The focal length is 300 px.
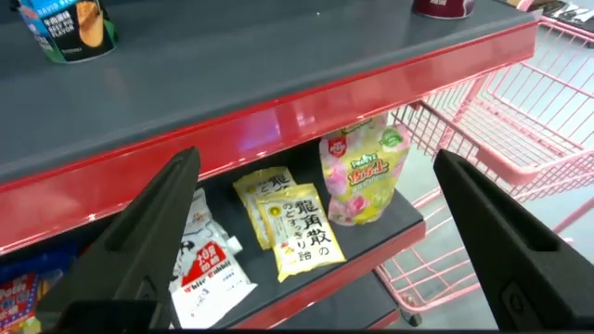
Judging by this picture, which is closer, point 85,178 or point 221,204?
point 85,178

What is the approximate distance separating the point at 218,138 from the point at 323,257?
0.414 meters

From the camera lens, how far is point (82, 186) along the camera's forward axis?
7.74 inches

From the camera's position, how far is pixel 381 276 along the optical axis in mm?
958

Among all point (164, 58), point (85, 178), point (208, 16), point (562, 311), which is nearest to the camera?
point (562, 311)

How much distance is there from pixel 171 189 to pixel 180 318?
0.493m

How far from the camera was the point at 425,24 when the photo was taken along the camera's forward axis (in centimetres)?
31.6

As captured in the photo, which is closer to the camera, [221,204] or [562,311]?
[562,311]

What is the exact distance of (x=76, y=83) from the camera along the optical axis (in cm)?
26.0

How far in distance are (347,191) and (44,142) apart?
461 millimetres

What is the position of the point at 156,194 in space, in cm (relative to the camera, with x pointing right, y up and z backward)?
(-4.4, -0.6, -9.7)

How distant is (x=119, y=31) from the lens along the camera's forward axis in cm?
33.9

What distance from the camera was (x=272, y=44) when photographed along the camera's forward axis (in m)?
0.293

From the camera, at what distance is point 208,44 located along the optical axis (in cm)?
30.1

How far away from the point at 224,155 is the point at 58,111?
131mm

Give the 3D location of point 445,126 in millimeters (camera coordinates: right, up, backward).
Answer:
(277, 88, -557)

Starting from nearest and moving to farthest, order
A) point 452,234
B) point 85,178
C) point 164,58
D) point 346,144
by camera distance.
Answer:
point 85,178 < point 164,58 < point 346,144 < point 452,234

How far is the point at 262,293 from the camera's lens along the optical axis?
54.9 cm

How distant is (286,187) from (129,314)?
62.2 cm

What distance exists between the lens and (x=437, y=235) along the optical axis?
1216 millimetres

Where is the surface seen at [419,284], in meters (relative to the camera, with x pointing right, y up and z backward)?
(0.424, -0.376, -1.041)

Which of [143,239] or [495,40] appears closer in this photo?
[143,239]

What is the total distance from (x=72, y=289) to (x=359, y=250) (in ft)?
1.901
